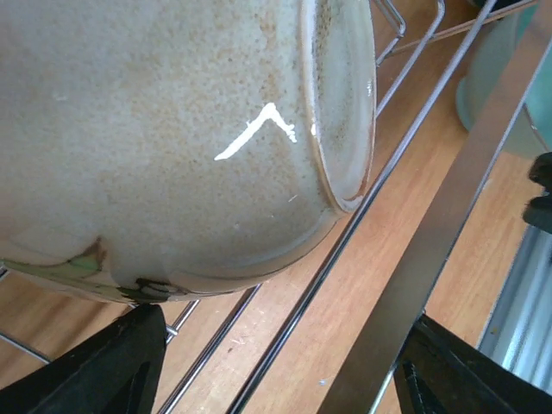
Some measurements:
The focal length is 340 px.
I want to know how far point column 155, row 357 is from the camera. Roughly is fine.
about 0.09 metres

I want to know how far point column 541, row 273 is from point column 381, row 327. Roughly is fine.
about 0.31 metres

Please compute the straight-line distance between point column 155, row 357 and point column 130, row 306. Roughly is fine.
about 0.07 metres

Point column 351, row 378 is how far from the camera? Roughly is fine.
about 0.09 metres

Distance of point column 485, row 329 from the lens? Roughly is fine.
about 0.27 metres

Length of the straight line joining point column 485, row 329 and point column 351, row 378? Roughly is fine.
about 0.24 metres

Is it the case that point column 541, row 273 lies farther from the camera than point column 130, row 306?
yes

